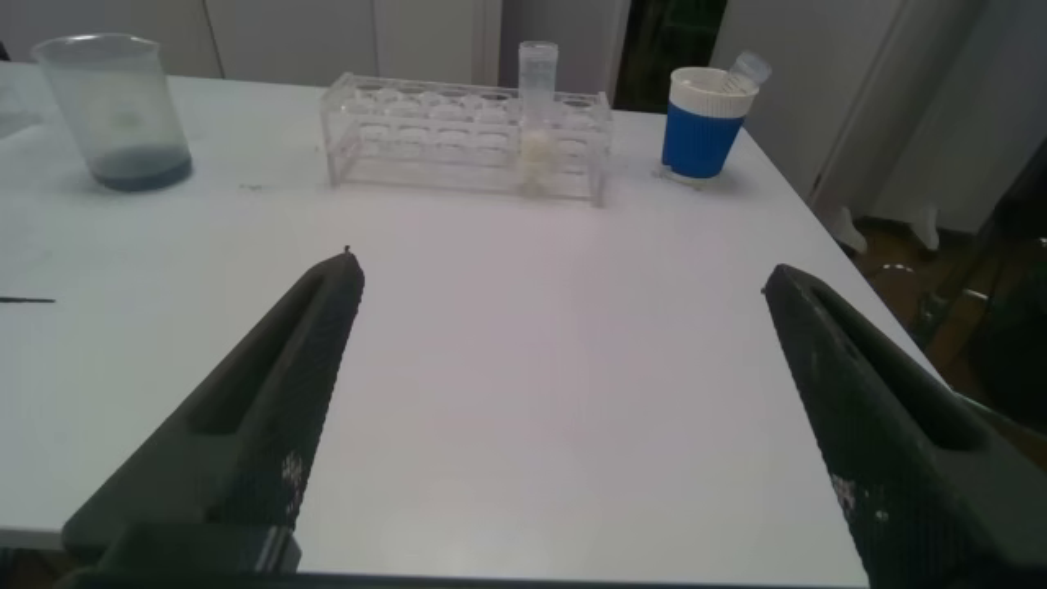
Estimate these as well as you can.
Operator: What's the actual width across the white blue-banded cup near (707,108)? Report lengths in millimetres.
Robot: roughly 65 mm
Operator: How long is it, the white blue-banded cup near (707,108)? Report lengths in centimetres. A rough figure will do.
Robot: roughly 11 cm
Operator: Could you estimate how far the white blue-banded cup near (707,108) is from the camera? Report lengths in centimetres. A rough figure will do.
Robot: roughly 46 cm
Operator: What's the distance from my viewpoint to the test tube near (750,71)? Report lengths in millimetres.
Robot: roughly 463 mm
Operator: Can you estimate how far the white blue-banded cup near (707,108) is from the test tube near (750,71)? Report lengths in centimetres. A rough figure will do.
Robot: roughly 5 cm
